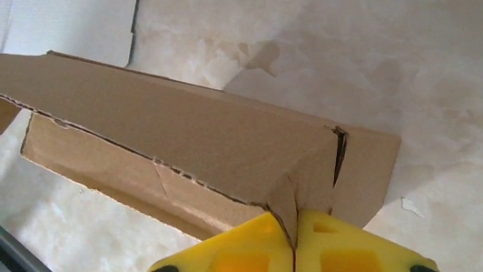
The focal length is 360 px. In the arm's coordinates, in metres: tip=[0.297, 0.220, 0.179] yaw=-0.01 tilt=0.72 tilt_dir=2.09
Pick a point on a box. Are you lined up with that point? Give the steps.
Box: at (182, 125)
Where the gripper would land, going straight down: (391, 179)
Error right in the picture ≈ -0.028 m
Error up in the picture ≈ 0.027 m
Picture right, in the arm's axes = (cos(yaw), sin(yaw)) = (cos(-0.01), sin(-0.01)) = (1.000, -0.010)
Picture up, in the arm's axes = (-sin(yaw), cos(yaw)) = (0.010, 1.000)
Move = error right × picture right + error up × picture up = -0.028 × (1.000, -0.010) + 0.027 × (0.010, 1.000) = (-0.028, 0.027) m
Goal = tip + move = (0.297, 0.220) + (-0.028, 0.027) = (0.269, 0.247) m
Distance to move = √((-0.028)² + 0.027²) = 0.039 m
Lined up (within 0.02 m)? 0.039 ≥ 0.02, so no
